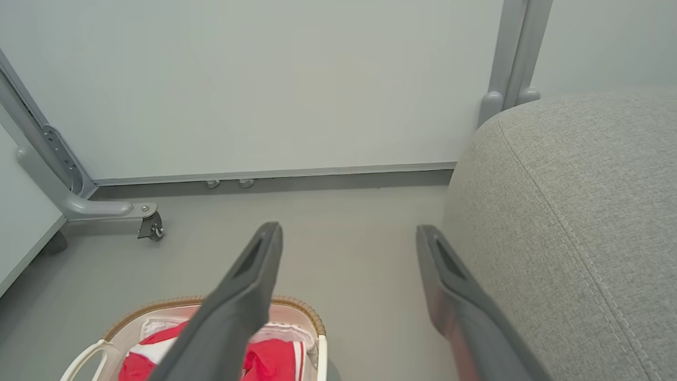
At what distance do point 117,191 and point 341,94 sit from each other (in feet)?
2.26

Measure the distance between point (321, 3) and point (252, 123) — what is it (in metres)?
0.27

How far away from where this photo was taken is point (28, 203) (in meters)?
0.66

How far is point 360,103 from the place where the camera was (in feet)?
2.23

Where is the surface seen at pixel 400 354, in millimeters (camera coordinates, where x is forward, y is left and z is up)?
(506, -95, -250)

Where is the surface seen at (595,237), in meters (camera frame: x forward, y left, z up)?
(0.239, -0.184, -0.034)

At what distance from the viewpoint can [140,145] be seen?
768 millimetres

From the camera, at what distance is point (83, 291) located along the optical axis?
670 millimetres

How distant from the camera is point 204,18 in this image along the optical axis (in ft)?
1.96

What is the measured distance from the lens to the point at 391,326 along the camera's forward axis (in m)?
0.54

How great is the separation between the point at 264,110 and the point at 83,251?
1.762ft

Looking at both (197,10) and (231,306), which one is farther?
(197,10)

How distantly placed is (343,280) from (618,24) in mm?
643

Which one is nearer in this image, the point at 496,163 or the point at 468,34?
the point at 496,163

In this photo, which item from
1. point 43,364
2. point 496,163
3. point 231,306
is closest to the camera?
point 231,306

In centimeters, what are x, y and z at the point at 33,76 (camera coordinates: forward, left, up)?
(67.5, 62.2, 23.4)

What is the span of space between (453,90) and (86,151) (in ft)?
2.72

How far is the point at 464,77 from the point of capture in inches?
25.03

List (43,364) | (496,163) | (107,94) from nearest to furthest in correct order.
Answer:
(496,163), (43,364), (107,94)

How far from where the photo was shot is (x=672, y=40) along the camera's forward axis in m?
0.57

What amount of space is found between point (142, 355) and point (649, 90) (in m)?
0.65

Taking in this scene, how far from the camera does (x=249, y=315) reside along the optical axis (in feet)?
0.27

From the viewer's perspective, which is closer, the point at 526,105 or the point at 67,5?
the point at 526,105
